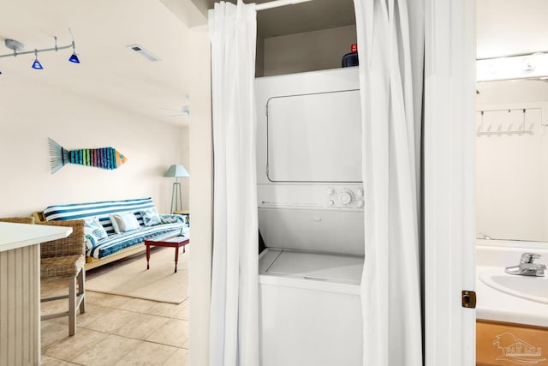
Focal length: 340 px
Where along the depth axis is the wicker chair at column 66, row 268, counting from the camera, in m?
2.49
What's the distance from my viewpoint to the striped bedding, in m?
4.04
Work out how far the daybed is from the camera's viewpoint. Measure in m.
4.02
